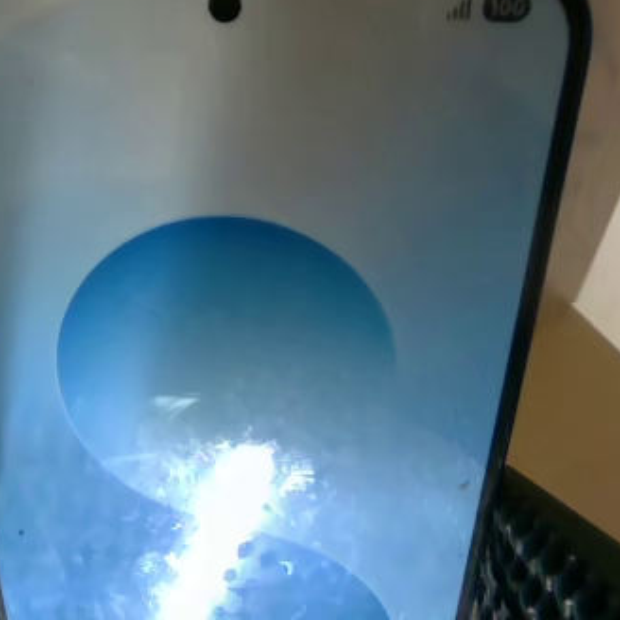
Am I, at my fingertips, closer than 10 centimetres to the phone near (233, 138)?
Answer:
yep
